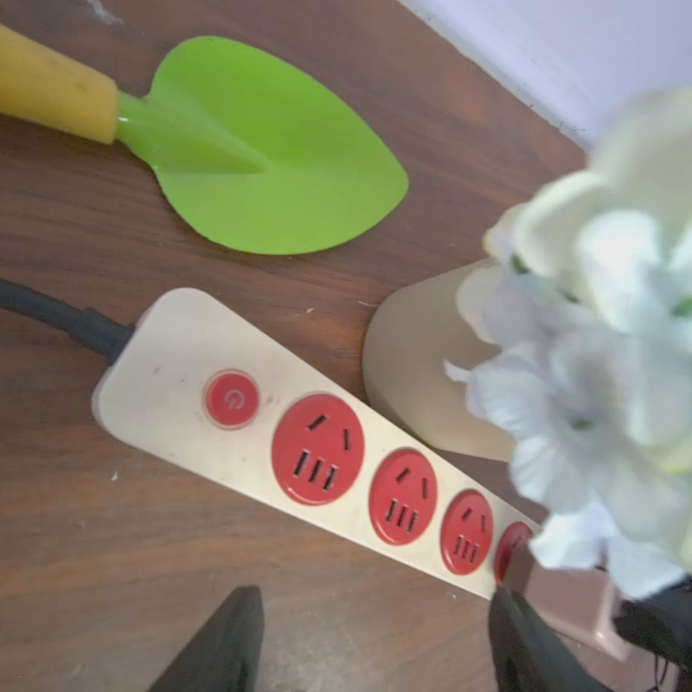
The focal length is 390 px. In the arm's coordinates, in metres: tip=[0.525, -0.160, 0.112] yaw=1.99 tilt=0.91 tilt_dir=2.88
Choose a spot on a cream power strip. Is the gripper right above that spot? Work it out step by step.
Cream power strip: pixel (205, 395)
Going straight down, the gripper lands at: (247, 532)
Error right in the image ≈ -0.027 m
Error up in the image ≈ 0.047 m
Image right, in the arm's axes = (cos(yaw), sin(yaw)) = (cos(1.99), sin(1.99)) = (-0.407, 0.913)
Image up, in the arm's axes = (-sin(yaw), cos(yaw)) = (-0.913, -0.407)
Move = error right · image right + error up · image up = -0.027 · (-0.407, 0.913) + 0.047 · (-0.913, -0.407) = (-0.032, -0.044) m
Target = tip + move = (0.525, -0.160) + (-0.032, -0.044) = (0.493, -0.204) m
Distance to move = √((-0.032)² + (-0.044)²) = 0.054 m
Lined up (within 0.02 m)? 0.054 ≥ 0.02, so no
